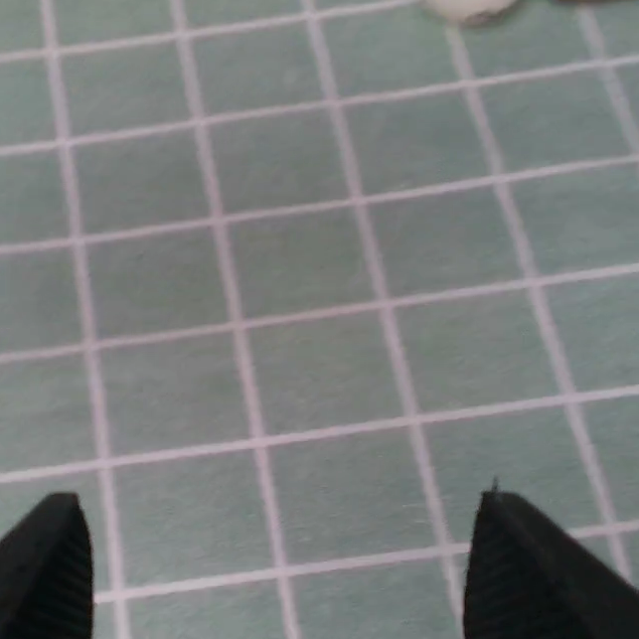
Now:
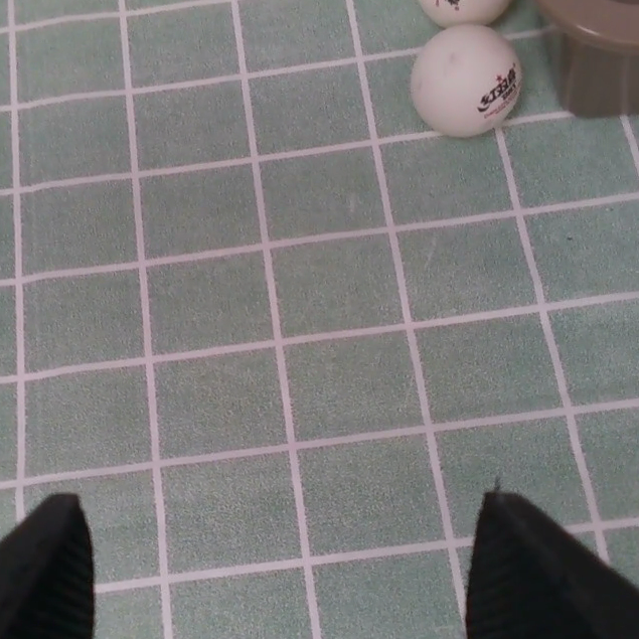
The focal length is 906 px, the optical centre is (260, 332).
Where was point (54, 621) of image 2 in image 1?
on the gripper
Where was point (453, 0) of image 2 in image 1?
out of view
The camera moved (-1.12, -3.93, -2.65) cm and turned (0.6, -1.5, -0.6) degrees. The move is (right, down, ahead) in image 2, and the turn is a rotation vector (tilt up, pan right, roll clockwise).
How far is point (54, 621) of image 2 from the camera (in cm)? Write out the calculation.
Same point in image 1: it moves with the camera, so can't triangulate
Depth: about 10.1 cm
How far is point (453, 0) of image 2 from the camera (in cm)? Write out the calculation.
Same point in image 1: out of view, so can't triangulate
Depth: about 34.5 cm
